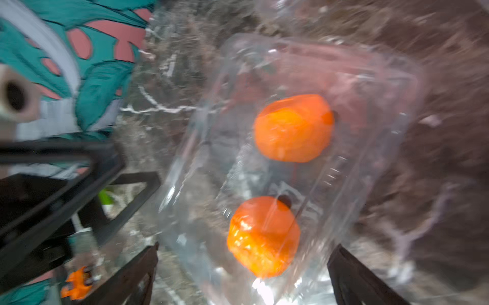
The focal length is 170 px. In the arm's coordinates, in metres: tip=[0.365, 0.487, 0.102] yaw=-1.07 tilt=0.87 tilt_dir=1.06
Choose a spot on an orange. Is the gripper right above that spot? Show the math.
Orange: at (263, 235)
Where the gripper would land: (269, 242)
Gap right in the picture ≈ -0.004 m
Gap up in the picture ≈ 0.003 m
Picture right, in the arm's axes = (cos(yaw), sin(yaw)) = (cos(-1.07), sin(-1.07)) = (0.480, -0.877)
Picture up, in the arm's axes = (-sin(yaw), cos(yaw)) = (0.877, 0.480)
Move = gap right × picture right + gap up × picture up = -0.004 × (0.480, -0.877) + 0.003 × (0.877, 0.480) = (0.001, 0.005) m
New position = tip + move = (0.365, 0.487) + (0.001, 0.005) = (0.366, 0.492) m
Length of the move = √(0.001² + 0.005²) = 0.005 m
Lined up (within 0.02 m)? 0.005 < 0.02, so yes
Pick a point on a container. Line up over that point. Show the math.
Container: at (221, 173)
Where the gripper would land: (269, 242)
Gap right in the picture ≈ -0.075 m
Gap up in the picture ≈ 0.057 m
Picture right, in the arm's axes = (cos(yaw), sin(yaw)) = (cos(-1.07), sin(-1.07)) = (0.480, -0.877)
Picture up, in the arm's axes = (-sin(yaw), cos(yaw)) = (0.877, 0.480)
Move = gap right × picture right + gap up × picture up = -0.075 × (0.480, -0.877) + 0.057 × (0.877, 0.480) = (0.014, 0.093) m
New position = tip + move = (0.365, 0.487) + (0.014, 0.093) = (0.379, 0.580) m
Length of the move = √(0.014² + 0.093²) = 0.094 m
Already lined up (within 0.02 m)? 0.094 ≥ 0.02, so no
